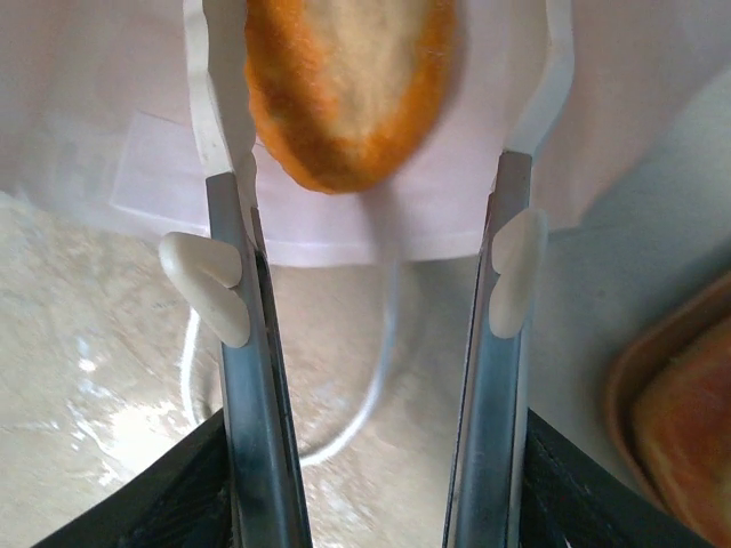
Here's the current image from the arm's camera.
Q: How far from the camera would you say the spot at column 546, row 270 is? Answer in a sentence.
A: The spot at column 546, row 270 appears at a camera distance of 208 mm.
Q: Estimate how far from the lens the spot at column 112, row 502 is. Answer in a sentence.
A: The spot at column 112, row 502 lies at roughly 60 mm from the camera.
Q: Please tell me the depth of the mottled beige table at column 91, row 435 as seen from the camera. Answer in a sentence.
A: The mottled beige table at column 91, row 435 has a depth from the camera of 185 mm.
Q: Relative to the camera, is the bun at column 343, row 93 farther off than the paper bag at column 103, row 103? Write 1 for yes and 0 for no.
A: 0
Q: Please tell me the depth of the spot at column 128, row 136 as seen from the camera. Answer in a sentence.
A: The z-distance from the camera to the spot at column 128, row 136 is 206 mm.
